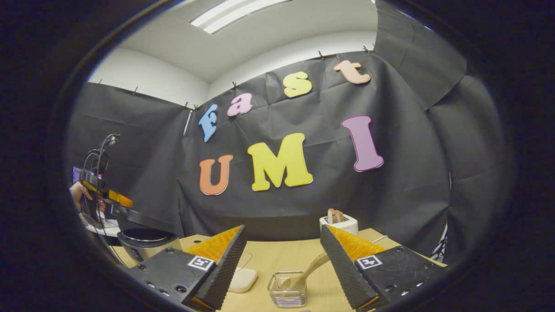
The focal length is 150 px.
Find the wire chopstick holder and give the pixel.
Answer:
(288, 292)

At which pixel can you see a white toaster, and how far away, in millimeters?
(340,221), 480 millimeters

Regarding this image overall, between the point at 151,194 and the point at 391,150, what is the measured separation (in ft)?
5.319

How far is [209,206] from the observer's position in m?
0.888

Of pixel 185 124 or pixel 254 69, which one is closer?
pixel 185 124

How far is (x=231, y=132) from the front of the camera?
1.048m

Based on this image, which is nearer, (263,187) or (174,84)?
(263,187)

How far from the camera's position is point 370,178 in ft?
1.935

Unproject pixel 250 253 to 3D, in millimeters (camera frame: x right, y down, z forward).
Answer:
(-131, 521, 566)

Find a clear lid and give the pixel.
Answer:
(243, 278)

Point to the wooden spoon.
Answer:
[312, 268]

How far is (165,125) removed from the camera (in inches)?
44.66

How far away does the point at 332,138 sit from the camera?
0.702 metres

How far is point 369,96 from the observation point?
691 mm

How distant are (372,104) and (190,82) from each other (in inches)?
107.40

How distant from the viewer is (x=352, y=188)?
0.611m

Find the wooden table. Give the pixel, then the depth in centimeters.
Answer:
(282, 255), 52.3 centimeters

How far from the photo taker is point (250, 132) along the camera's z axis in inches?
37.68

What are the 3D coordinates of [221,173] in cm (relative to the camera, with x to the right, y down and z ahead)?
(-36.5, 12.2, 94.0)

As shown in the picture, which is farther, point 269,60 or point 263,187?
point 269,60

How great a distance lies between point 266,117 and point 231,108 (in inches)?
15.40

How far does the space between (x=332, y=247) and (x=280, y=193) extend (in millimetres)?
657
